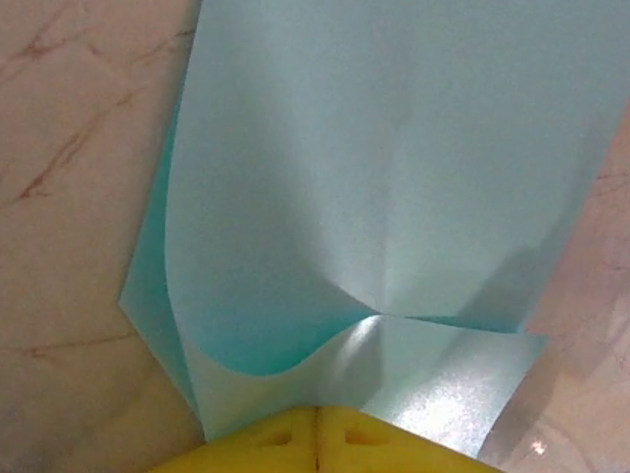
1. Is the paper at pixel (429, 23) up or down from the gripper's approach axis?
Up
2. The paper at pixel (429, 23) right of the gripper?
Yes
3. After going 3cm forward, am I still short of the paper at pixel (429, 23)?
No
